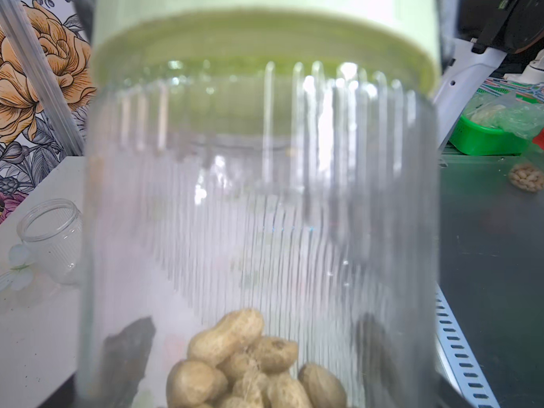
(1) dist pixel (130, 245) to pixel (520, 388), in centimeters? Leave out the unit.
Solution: 51.8
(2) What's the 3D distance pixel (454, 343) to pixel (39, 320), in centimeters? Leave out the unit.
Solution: 62.9
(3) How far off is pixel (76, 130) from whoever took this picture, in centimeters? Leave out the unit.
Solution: 70.1
